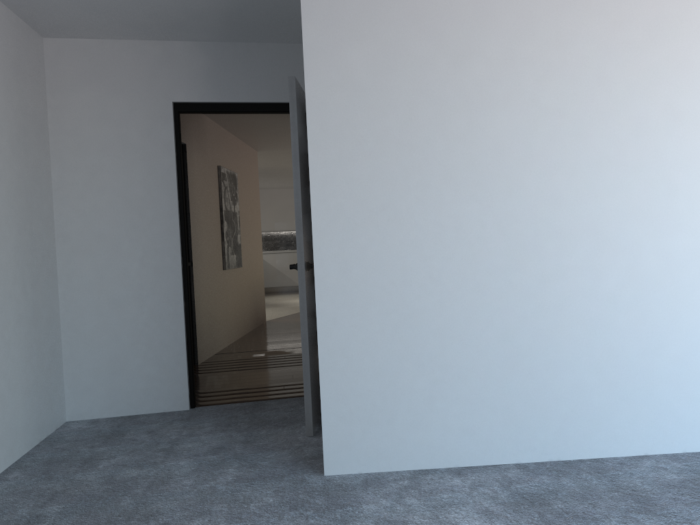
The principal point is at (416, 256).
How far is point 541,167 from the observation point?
2.84 m

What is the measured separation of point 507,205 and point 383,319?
31.2 inches

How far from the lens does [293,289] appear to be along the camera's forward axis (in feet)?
47.1

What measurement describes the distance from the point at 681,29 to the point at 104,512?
3.37 meters

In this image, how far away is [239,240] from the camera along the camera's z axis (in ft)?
24.3

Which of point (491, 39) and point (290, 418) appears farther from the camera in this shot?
point (290, 418)

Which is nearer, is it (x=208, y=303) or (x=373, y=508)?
(x=373, y=508)

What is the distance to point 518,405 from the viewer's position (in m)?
2.86

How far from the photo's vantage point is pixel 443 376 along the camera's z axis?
284cm

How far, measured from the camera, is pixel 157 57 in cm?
403

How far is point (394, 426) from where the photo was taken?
2.83 metres

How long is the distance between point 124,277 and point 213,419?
1120 millimetres

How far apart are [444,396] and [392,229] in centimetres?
83

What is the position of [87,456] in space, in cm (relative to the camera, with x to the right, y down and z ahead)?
(-177, 108, 323)

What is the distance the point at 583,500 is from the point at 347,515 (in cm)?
95

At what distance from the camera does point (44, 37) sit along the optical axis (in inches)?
153

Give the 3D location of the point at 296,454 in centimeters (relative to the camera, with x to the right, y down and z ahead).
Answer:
(-62, 103, 312)

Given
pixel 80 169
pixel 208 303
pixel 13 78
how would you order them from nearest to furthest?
pixel 13 78, pixel 80 169, pixel 208 303

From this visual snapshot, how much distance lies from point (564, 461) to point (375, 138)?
177 centimetres

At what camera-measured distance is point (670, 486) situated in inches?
99.7

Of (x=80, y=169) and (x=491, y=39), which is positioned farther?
(x=80, y=169)

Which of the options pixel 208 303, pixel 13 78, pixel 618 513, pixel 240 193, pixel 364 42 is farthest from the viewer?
pixel 240 193

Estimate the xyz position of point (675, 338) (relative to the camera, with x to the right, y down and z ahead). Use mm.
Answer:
(1245, 395, 2893)
